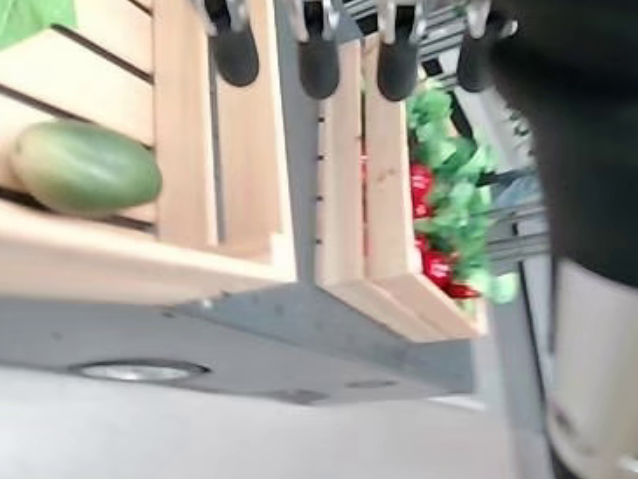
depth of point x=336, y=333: 63 cm.
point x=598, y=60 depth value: 6 cm.
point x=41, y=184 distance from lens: 29 cm.
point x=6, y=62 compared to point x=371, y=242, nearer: Point x=6, y=62.
